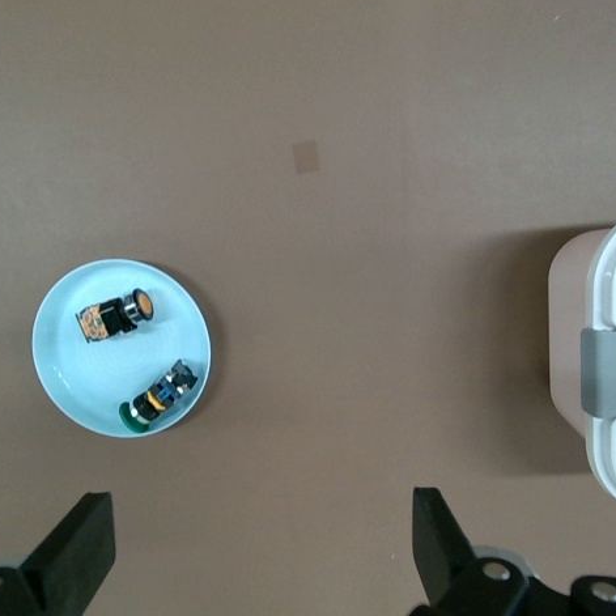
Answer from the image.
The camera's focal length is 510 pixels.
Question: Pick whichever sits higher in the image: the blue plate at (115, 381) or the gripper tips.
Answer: the blue plate at (115, 381)

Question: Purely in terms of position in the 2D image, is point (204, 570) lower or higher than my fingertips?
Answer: lower

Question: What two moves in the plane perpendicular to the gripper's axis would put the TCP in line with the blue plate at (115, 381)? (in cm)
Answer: left 18.4 cm, down 4.8 cm

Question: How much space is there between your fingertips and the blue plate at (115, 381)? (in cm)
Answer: 41.5 cm

